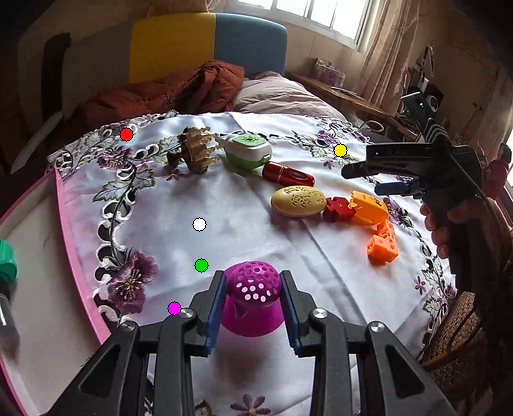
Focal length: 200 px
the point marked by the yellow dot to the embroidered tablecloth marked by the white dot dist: 34.5 cm
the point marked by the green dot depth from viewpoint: 17.1 cm
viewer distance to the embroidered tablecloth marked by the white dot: 19.8 cm
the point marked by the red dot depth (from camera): 28.9 cm
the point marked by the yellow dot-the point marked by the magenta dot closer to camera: the point marked by the magenta dot
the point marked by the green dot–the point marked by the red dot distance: 30.5 cm
